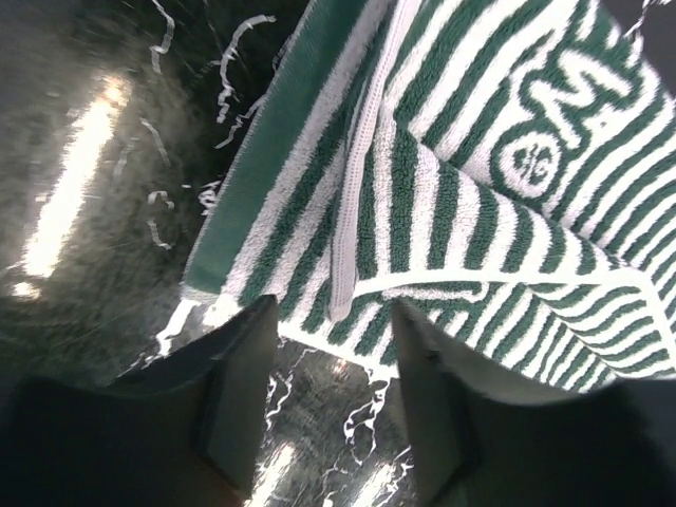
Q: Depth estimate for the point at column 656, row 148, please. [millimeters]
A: About 193mm from the camera.
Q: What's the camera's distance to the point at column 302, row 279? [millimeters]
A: Looks like 178mm.
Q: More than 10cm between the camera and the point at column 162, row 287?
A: Yes
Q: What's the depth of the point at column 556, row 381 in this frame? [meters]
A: Roughly 0.26m from the viewpoint.
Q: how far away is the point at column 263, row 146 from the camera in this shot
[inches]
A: Its depth is about 6in.
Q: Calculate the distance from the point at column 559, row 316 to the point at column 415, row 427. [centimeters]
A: 16cm
